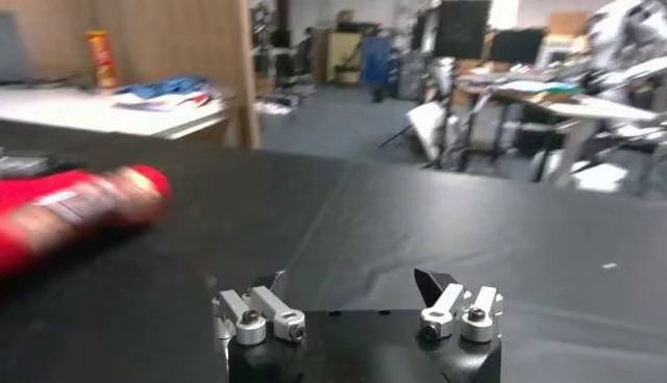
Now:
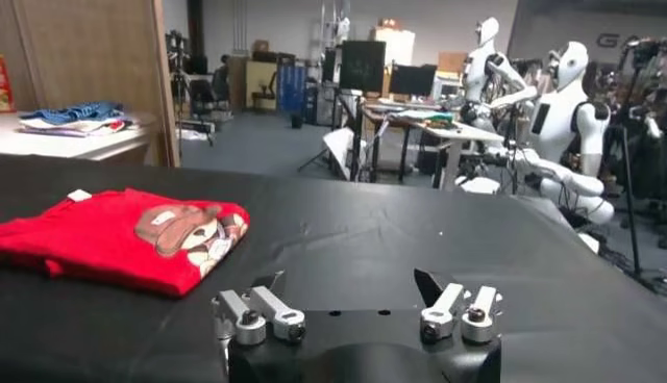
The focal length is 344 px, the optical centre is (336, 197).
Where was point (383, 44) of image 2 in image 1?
[487, 4]
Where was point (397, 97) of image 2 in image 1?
[496, 66]
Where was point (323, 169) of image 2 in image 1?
[405, 146]
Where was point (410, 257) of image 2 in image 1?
[570, 305]
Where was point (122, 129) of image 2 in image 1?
[205, 104]
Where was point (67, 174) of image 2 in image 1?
[144, 154]
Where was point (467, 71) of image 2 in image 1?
[595, 31]
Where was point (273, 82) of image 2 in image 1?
[356, 54]
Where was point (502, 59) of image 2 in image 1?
[648, 13]
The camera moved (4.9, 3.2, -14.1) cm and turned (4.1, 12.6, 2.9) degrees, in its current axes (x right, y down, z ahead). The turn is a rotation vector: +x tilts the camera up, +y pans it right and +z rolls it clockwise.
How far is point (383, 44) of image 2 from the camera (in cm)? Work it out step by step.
Same point in image 1: (487, 4)
Lens distortion: small
Without the rotation = (487, 4) rotated by (-4.1, -12.6, -2.9) degrees = (392, 41)
Parallax in x = 392 − 383 = 9 px, too small to triangulate
Estimated depth ≈ 214.3 cm
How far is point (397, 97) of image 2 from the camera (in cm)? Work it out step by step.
Same point in image 1: (496, 66)
Lens distortion: small
Without the rotation = (496, 66) rotated by (-4.1, -12.6, -2.9) degrees = (403, 96)
Parallax in x = 403 − 397 = 6 px, too small to triangulate
Estimated depth ≈ 405.4 cm
